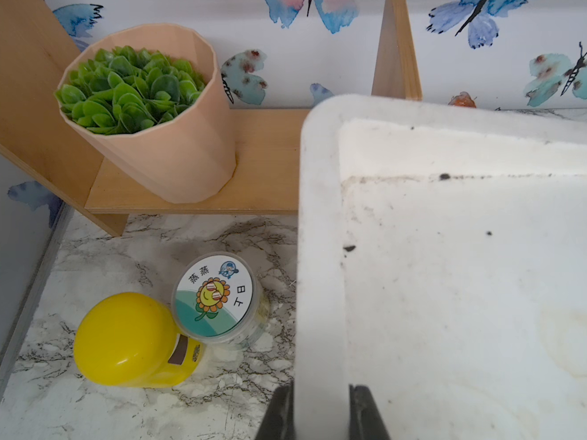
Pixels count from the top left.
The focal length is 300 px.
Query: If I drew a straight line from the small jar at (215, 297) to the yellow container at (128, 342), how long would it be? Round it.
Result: approx 8 cm
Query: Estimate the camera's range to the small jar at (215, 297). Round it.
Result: About 29 cm.
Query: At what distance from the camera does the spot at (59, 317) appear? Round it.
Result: 39 cm from the camera.
